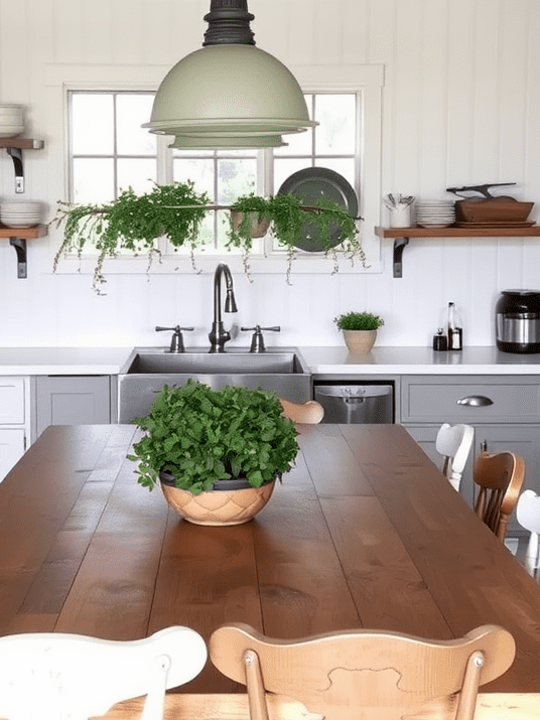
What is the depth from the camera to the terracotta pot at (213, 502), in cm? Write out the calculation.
Opposite edges: (161, 488), (272, 495)
Physical size across the view ≈ 24.7 cm
Size in pixels = √((272 - 161)² + (495 - 488)²) = 111 px
Focal length ≈ 1390 px
Depth = focal length × physical size / size in pixels = 1390 × 24.7 / 111 = 309.3 cm
